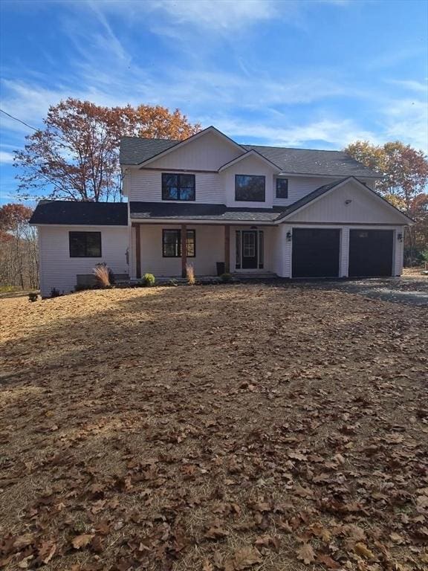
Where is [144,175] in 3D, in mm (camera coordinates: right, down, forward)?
(-3375, -5361, 18438)

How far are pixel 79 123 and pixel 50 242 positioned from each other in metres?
14.4

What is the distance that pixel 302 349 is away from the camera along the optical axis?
243 inches

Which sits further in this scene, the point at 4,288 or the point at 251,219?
the point at 4,288

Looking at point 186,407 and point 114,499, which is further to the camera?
point 186,407

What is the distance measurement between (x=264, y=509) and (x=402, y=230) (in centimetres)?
1975

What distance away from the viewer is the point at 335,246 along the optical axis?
18953 millimetres

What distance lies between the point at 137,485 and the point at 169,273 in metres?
16.6

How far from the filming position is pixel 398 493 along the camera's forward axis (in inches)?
105

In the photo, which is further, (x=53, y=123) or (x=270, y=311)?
(x=53, y=123)

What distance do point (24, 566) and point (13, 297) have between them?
2028cm

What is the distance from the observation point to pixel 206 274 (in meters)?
19.9

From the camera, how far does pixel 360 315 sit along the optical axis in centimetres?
871

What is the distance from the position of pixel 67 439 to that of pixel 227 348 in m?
3.27

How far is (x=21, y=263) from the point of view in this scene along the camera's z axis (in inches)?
1220

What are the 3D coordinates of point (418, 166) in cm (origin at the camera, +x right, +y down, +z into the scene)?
(2006, -1161, 3719)

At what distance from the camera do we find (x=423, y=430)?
352 centimetres

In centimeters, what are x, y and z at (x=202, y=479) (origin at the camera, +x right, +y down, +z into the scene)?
(-9, 147, 289)

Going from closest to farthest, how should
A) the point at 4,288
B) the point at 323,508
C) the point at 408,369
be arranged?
1. the point at 323,508
2. the point at 408,369
3. the point at 4,288

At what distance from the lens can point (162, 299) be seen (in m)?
11.8

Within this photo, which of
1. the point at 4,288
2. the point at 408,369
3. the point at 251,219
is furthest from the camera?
the point at 4,288

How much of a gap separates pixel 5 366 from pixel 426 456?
5.51 metres

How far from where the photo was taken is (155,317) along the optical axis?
9094 mm
